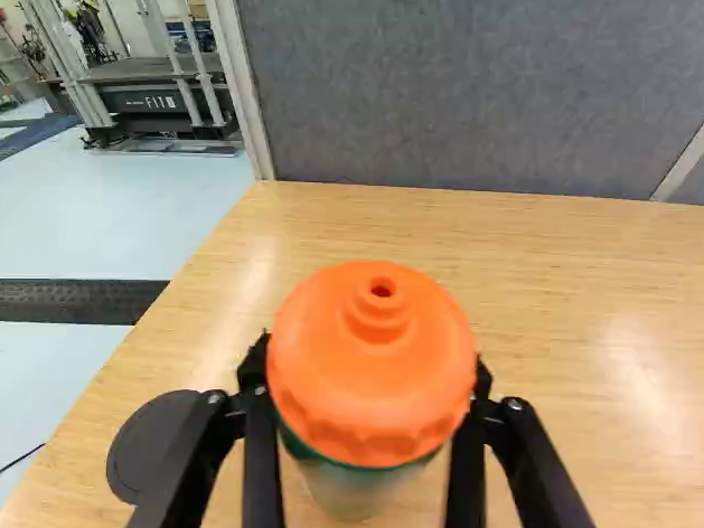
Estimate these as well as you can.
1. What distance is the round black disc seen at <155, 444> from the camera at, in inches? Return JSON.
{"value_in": 8.7}
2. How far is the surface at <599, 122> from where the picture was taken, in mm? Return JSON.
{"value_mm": 451}
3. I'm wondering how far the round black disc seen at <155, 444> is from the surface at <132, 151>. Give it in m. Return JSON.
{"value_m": 3.116}
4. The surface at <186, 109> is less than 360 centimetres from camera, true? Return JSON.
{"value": true}
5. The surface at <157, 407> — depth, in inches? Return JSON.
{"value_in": 9.6}
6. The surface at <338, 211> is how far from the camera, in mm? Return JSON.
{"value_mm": 481}
